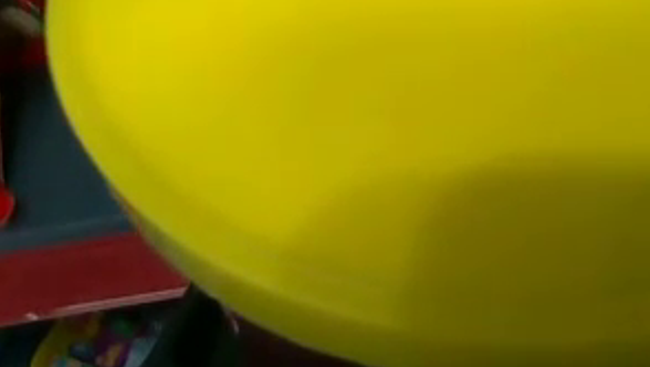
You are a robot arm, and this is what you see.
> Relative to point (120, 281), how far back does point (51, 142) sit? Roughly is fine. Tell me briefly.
It's 3 inches farther away.
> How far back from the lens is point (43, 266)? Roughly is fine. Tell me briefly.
The depth is 15 inches.
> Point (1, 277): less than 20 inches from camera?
Yes.
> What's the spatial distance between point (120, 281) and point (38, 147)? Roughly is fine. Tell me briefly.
I'd say 5 inches.
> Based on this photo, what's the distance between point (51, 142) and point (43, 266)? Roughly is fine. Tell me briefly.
About 4 inches apart.
